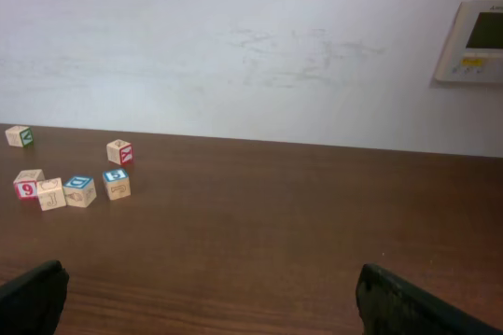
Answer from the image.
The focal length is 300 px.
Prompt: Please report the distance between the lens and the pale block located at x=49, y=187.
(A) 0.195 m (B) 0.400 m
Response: (B)

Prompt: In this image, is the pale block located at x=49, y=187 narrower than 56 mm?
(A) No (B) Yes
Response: (B)

